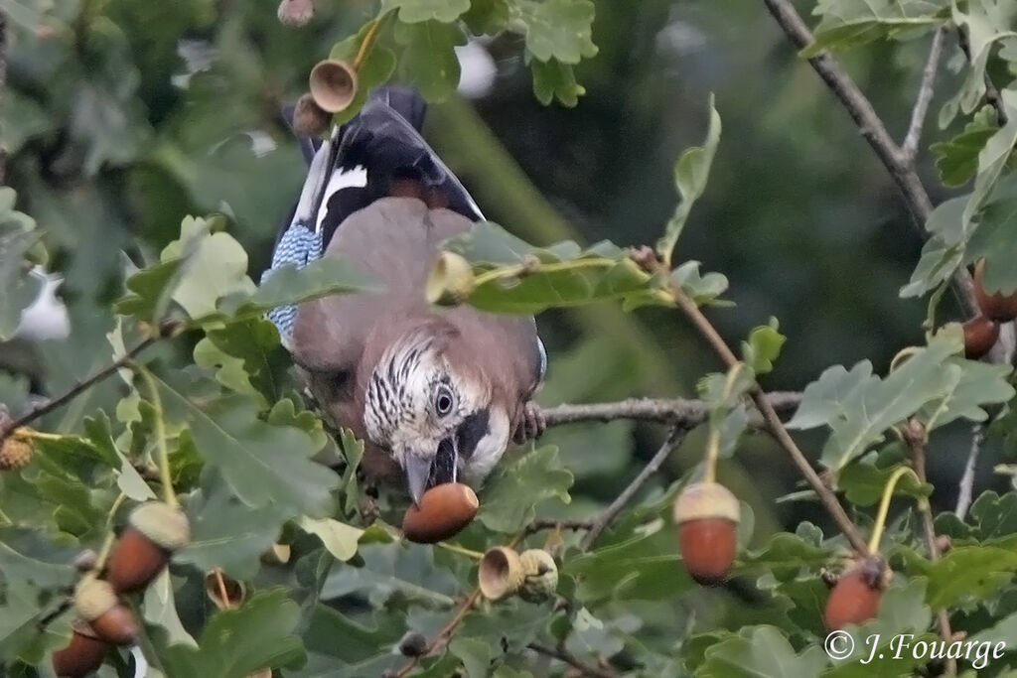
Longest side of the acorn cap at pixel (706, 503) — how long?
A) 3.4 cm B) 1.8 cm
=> B
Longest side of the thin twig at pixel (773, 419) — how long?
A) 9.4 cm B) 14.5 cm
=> A
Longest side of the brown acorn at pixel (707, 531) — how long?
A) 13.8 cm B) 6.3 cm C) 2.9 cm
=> C
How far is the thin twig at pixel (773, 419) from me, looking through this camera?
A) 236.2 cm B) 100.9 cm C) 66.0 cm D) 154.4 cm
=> C
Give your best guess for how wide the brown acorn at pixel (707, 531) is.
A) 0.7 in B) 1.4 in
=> A
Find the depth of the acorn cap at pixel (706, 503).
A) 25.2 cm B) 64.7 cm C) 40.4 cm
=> B
